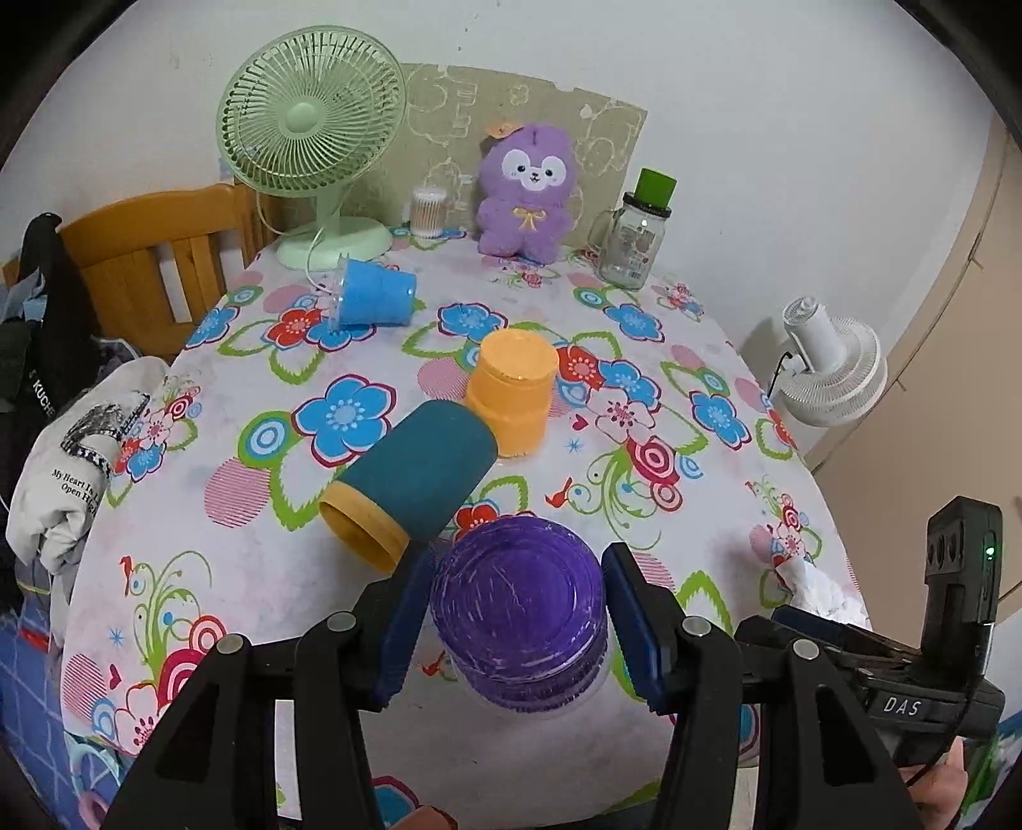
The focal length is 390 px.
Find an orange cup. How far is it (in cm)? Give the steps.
Location: (514, 396)
Edges: (468, 383), (552, 402)
Apparent span = sqrt((552 - 468)**2 + (402 - 383)**2) = 86 px
Physical span ~ 5.8 cm
Distance from the camera = focal length * physical span / apparent span = 390 * 5.8 / 86 = 26.3 cm
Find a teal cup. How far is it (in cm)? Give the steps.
Location: (416, 484)
Edges: (378, 441), (448, 524)
Apparent span = sqrt((448 - 378)**2 + (524 - 441)**2) = 109 px
Physical span ~ 6.2 cm
Distance from the camera = focal length * physical span / apparent span = 390 * 6.2 / 109 = 22.2 cm
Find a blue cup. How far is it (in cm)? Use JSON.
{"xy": [374, 299], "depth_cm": 33.2}
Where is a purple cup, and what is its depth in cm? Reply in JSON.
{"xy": [519, 613], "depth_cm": 9.8}
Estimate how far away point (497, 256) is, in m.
0.524
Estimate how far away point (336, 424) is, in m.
0.284
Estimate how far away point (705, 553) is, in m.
0.273
